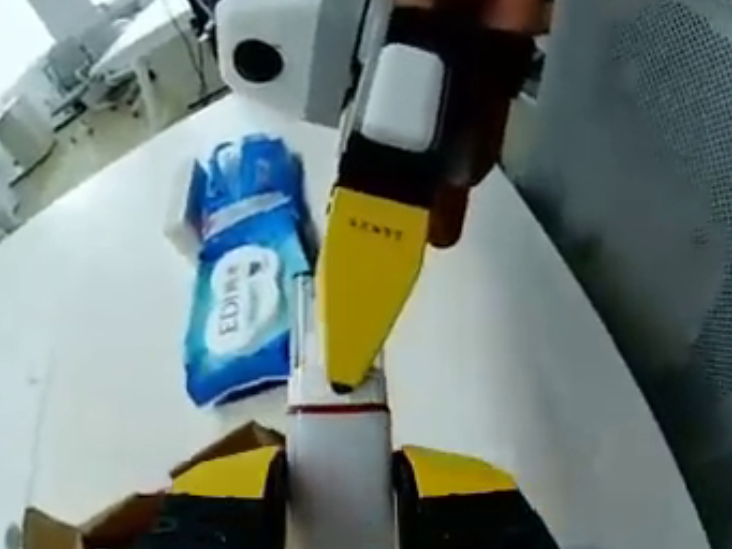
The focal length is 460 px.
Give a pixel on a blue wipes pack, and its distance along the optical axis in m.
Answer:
[241, 266], 0.383 m

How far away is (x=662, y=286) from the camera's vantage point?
0.819ft

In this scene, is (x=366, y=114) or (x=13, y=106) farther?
(x=13, y=106)

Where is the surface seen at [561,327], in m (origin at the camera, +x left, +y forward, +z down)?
(-0.134, 0.290, 0.037)

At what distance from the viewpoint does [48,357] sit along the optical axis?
1.549 ft

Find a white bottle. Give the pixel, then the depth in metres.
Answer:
[344, 545], 0.094 metres

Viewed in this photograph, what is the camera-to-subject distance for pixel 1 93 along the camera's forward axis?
3.57 metres

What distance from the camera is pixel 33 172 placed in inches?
140.64

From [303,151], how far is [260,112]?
0.562 feet

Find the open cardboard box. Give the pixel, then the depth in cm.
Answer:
(82, 528), 21.0 cm

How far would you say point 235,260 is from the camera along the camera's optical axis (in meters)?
0.39

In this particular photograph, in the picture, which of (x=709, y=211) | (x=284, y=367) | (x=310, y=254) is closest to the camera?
(x=709, y=211)

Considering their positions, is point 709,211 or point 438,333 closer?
point 709,211

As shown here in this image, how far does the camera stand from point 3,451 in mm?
399

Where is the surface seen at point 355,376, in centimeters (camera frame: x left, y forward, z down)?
(0.2, 10.8, 2.5)

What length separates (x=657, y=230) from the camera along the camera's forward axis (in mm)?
246

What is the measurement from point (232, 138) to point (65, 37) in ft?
14.73

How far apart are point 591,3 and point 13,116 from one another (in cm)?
494.3

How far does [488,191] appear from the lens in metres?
0.39

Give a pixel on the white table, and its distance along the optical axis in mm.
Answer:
(71, 363), 447 mm

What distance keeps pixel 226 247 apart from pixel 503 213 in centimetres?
24.9
